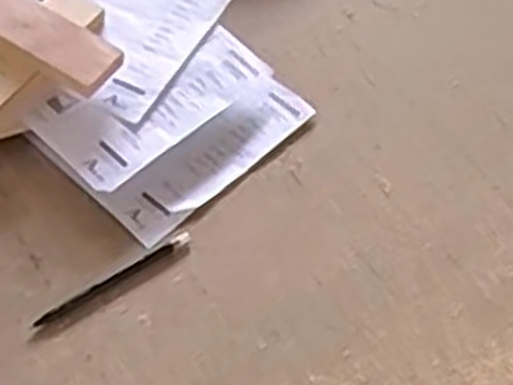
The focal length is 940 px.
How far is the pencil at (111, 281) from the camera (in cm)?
72.4
